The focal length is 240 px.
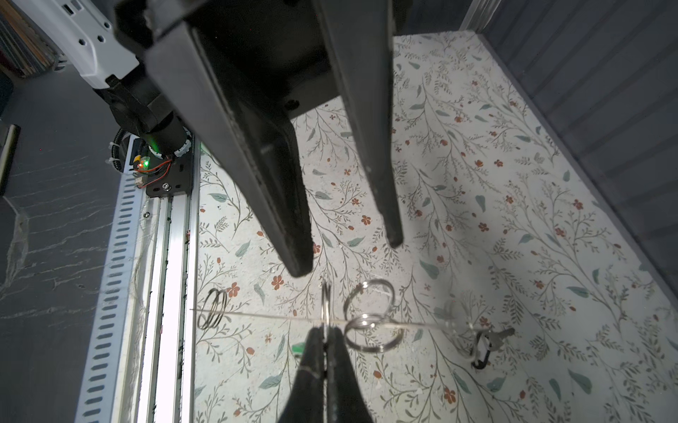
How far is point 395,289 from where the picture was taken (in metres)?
0.356

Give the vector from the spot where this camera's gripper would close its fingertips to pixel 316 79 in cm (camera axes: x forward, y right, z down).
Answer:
(1.6, -0.3, -10.5)

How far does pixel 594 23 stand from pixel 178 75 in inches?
27.97

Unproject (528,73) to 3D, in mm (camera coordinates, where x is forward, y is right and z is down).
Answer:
(566, 483, -295)

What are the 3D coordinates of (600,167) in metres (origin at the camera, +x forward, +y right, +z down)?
(0.465, 0.536, -0.069)

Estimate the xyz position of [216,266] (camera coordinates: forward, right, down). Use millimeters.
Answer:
(358, -166, 86)

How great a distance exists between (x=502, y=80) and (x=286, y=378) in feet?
2.377

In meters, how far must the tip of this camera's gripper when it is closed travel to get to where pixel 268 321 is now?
0.268

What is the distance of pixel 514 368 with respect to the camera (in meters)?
0.320

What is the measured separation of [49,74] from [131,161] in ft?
1.031

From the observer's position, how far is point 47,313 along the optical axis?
1.050ft

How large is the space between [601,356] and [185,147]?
70.6cm

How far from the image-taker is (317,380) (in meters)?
0.066

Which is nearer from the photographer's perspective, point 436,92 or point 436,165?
point 436,165

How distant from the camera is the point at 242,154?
0.074 metres

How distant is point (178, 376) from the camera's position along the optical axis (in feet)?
0.994

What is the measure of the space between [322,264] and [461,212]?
10.13 inches

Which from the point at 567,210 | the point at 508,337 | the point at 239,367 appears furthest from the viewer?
the point at 567,210

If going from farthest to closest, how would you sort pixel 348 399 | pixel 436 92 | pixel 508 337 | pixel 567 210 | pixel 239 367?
pixel 436 92, pixel 567 210, pixel 508 337, pixel 239 367, pixel 348 399

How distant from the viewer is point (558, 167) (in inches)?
18.27

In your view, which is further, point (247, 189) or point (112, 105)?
point (112, 105)

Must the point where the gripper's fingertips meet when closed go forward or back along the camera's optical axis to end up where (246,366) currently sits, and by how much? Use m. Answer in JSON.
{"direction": "forward", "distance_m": 0.213}

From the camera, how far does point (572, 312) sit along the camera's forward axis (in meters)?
0.353

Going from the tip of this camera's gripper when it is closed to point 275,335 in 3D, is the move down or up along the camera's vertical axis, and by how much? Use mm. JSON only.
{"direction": "down", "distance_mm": 115}

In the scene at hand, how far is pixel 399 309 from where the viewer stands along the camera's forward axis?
34.5 centimetres

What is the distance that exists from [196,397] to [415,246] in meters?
0.355

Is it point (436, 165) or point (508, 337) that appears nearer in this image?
point (508, 337)
